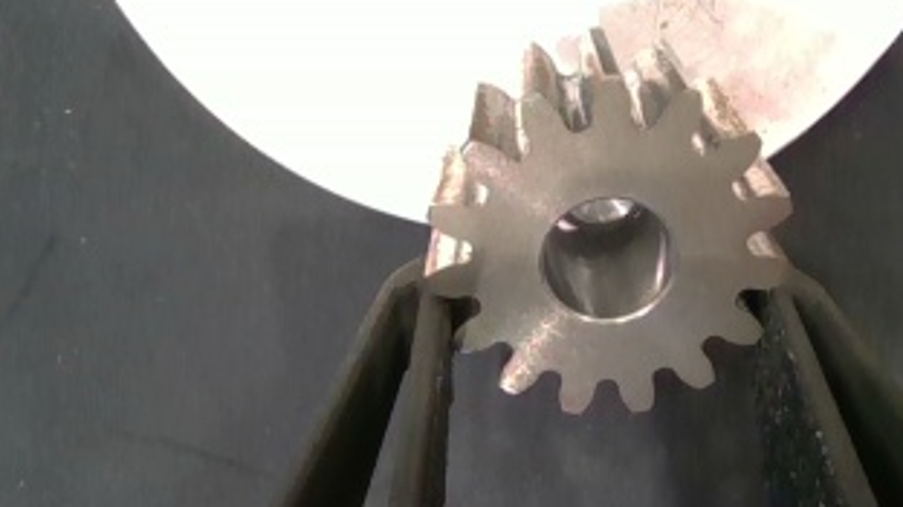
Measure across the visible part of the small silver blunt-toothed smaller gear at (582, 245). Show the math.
Physical size: about 4.3 cm
Edges: (472, 349), (730, 107)
Size in the image = sqrt((730 - 472)^2 + (349 - 107)^2) = 354 px
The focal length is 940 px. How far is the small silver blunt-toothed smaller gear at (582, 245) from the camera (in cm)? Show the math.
Distance from the camera = focal length * physical size / size in the image = 940 * 4.3 / 354 = 11.4 cm
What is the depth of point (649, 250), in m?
0.121
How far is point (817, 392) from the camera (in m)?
0.095
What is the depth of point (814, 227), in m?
0.170
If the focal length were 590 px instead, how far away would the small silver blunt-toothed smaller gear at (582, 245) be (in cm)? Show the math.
Distance from the camera = focal length * physical size / size in the image = 590 * 4.3 / 354 = 7.2 cm
